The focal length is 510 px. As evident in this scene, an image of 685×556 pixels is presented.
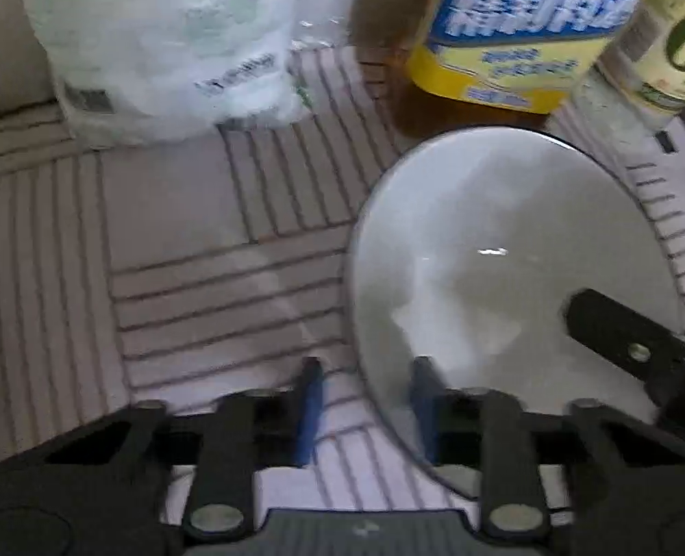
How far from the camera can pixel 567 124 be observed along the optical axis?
0.24 meters

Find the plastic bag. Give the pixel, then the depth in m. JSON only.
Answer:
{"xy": [166, 0], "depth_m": 0.129}

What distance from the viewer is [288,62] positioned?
18.0cm

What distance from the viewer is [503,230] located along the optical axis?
0.577 ft

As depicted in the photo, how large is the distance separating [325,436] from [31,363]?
4.38 inches

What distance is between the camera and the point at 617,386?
0.510ft

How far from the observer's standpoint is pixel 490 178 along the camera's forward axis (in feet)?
0.54

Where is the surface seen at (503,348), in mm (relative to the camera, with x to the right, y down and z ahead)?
(57, 26, 177)

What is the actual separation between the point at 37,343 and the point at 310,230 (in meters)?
0.12

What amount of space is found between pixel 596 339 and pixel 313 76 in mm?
166

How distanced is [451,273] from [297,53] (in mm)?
129

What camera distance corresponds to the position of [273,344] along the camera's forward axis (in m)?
0.18

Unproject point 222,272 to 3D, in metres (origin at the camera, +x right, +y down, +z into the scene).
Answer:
(-0.045, -0.002, 0.187)

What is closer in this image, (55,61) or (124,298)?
(55,61)

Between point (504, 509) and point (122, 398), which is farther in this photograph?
point (122, 398)

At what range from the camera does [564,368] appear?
0.17m

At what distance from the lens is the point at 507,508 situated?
0.206ft
